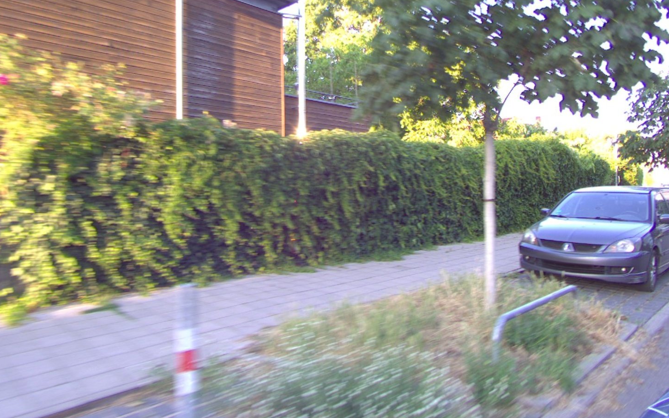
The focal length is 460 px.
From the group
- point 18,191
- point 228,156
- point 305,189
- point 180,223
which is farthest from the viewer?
point 305,189

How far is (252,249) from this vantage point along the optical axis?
7034mm

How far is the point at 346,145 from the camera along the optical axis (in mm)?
8435

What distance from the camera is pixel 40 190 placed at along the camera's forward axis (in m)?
5.00

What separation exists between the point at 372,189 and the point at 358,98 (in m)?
4.20

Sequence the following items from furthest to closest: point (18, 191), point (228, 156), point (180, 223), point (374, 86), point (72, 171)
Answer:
point (228, 156) → point (180, 223) → point (72, 171) → point (18, 191) → point (374, 86)

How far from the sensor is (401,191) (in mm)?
9868

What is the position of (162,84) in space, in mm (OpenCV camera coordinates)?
(-3529, -2445, 9009)

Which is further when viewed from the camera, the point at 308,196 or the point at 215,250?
the point at 308,196

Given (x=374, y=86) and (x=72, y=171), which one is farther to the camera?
(x=72, y=171)

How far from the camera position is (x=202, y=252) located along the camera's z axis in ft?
21.9

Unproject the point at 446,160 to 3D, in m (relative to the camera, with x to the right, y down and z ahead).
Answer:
(2.57, -1.09, 10.83)

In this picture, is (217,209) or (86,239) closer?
(86,239)

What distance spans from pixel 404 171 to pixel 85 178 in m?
6.23

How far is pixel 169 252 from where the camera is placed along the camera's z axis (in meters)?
6.18

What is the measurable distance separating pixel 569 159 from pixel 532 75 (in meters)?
13.5

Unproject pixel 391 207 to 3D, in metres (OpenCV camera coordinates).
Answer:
(1.16, -0.04, 9.58)

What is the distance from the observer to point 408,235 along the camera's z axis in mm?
10122

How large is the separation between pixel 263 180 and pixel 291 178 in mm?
659

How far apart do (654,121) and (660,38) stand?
40.1 ft

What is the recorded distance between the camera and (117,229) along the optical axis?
18.6 feet

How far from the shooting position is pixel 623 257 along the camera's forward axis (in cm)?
654

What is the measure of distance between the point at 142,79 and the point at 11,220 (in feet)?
14.9
